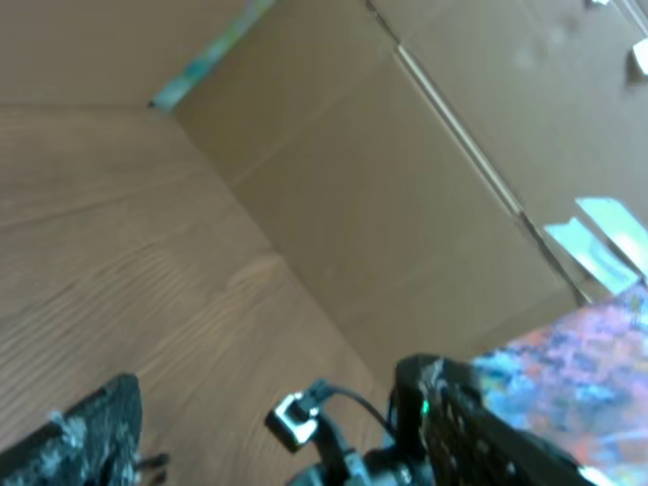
**How far is the surface at [115, 398] to the surface at [582, 130]? Give it in millimetres.**
856 mm.

**Compared to the surface at [6, 386], how much farther from the lens is the surface at [186, 444]? Give it in millimetres.**
119 mm.

**nearer the camera? the surface at [307, 46] or the surface at [189, 304]**
The surface at [189, 304].

**I want to know how far the surface at [112, 448] is from the surface at [6, 386]. Give it in millimetres.**
384 mm.

**how far away is the surface at [307, 46] from the surface at [189, 304]
Give it in millimetres.**
527 mm.

